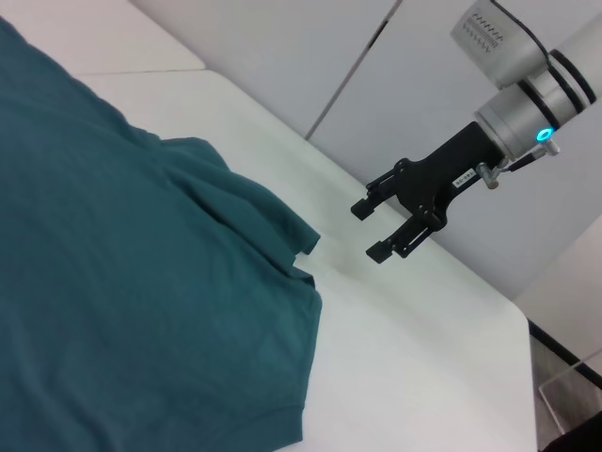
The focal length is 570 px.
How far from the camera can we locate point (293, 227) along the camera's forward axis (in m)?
0.560

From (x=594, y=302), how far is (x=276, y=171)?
1.938 meters

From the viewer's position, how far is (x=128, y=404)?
318 mm

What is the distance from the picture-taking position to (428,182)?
511 millimetres

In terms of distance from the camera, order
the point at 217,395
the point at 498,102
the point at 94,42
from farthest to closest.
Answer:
the point at 94,42 → the point at 498,102 → the point at 217,395

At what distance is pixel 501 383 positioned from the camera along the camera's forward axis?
597mm

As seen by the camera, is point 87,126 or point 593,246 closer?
point 87,126

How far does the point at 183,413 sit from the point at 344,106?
57.5 cm

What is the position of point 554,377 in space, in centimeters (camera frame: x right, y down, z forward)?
(100.5, 57.4, 223.9)

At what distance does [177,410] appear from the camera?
334 millimetres

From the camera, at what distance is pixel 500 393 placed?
57.9cm

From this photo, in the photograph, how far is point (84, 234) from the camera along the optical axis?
40.4 cm

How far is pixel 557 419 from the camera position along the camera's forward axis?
198.9 cm

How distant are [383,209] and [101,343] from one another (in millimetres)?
529

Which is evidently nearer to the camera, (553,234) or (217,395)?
(217,395)

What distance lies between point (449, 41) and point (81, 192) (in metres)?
0.513

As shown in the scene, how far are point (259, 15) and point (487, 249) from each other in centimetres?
46.2

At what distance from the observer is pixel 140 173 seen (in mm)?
505

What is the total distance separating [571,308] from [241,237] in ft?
6.855

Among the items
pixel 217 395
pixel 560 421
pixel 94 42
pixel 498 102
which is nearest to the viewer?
pixel 217 395

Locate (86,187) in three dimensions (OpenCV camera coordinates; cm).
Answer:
(-16.1, -3.2, 44.6)

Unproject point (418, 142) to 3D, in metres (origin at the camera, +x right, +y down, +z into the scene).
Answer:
(0.171, -0.119, 0.795)

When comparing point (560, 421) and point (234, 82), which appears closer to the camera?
point (234, 82)
